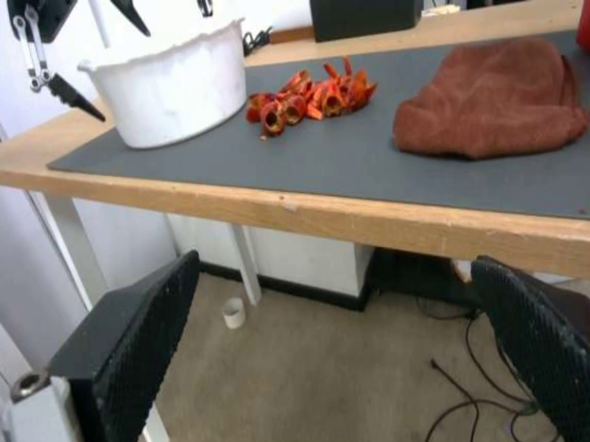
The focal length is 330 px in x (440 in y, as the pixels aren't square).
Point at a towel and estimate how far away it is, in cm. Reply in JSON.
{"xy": [491, 102], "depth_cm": 28.1}
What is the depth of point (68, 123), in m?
0.681
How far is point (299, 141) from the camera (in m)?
0.360
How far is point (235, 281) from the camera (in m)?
1.549
